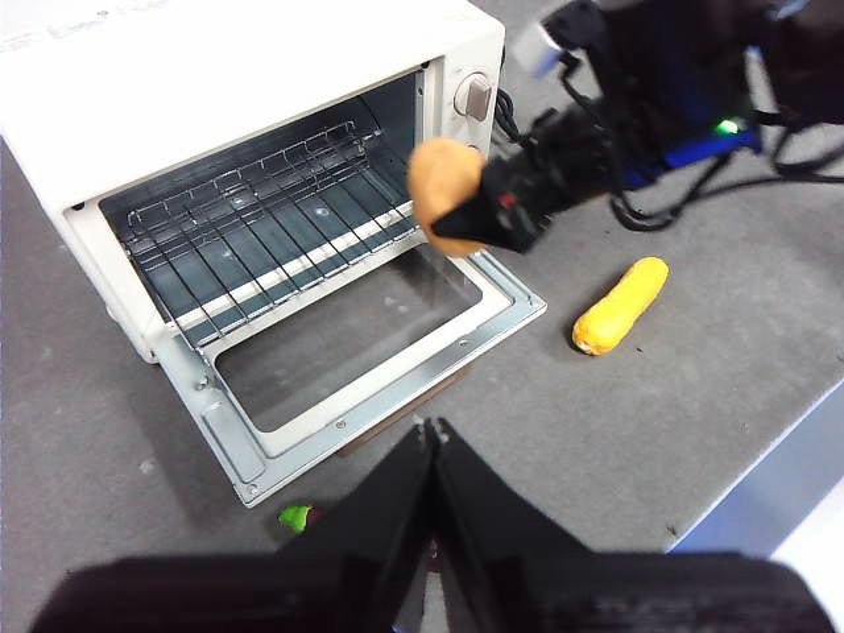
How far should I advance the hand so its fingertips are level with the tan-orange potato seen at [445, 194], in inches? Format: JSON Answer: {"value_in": 12.0}
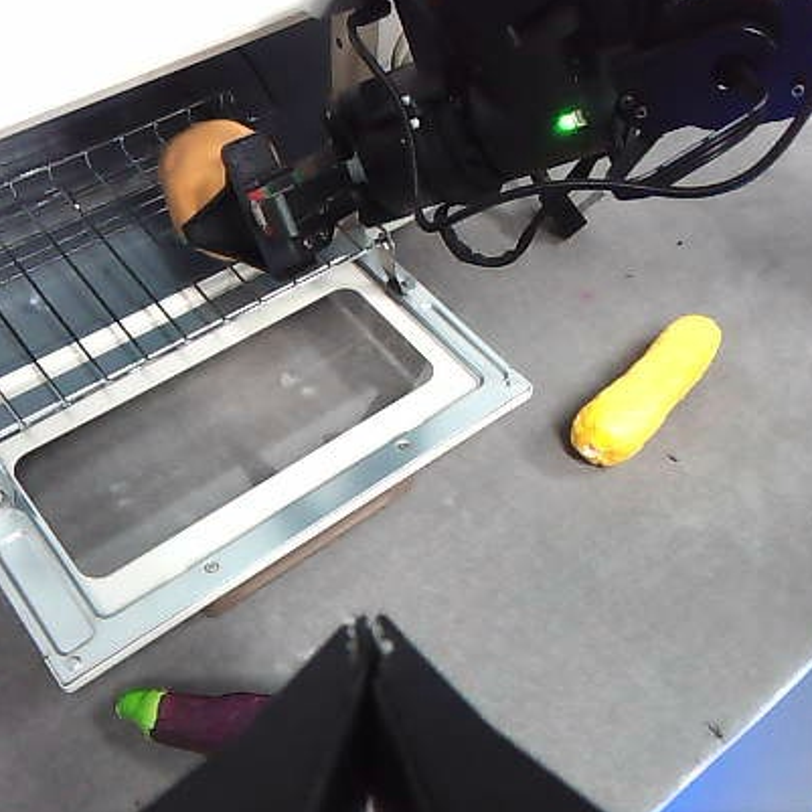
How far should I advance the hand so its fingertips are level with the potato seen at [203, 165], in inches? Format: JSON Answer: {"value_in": 14.4}
